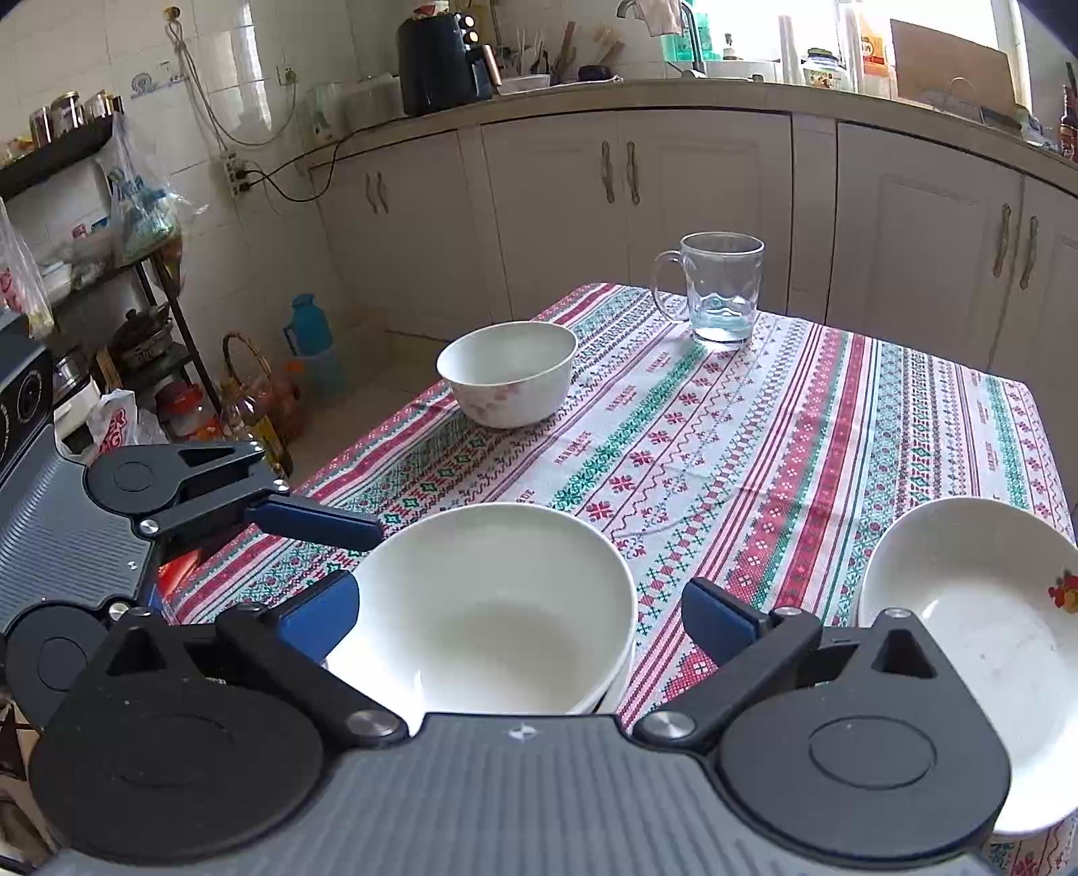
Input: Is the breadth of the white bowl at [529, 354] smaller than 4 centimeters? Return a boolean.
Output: false
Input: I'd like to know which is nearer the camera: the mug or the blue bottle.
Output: the mug
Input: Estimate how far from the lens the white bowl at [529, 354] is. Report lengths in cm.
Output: 41.5 centimeters
